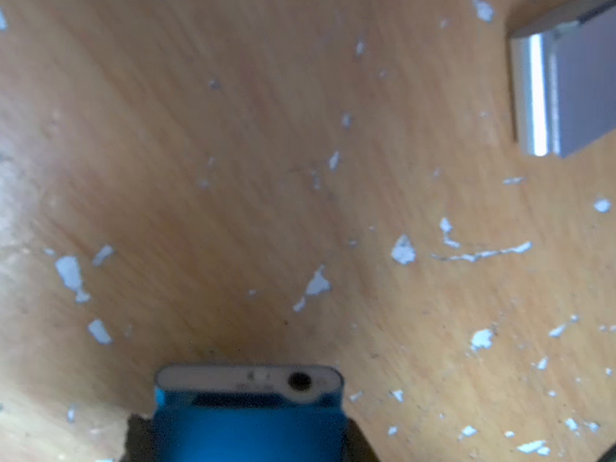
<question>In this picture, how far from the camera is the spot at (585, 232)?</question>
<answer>From where the picture was taken, the spot at (585, 232) is about 141 millimeters away.</answer>
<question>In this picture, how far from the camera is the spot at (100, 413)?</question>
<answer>From where the picture was taken, the spot at (100, 413) is about 95 millimeters away.</answer>
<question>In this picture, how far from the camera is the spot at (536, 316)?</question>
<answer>From where the picture was taken, the spot at (536, 316) is about 149 millimeters away.</answer>
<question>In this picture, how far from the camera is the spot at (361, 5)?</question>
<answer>From where the picture was taken, the spot at (361, 5) is about 82 millimeters away.</answer>
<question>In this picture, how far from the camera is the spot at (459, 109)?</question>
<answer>From where the picture was taken, the spot at (459, 109) is about 103 millimeters away.</answer>
